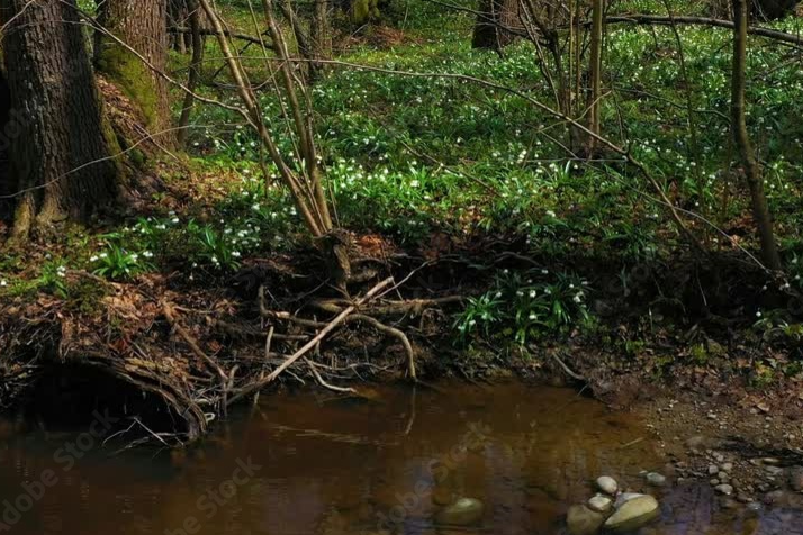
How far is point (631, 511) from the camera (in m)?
4.633
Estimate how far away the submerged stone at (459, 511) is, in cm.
482.4
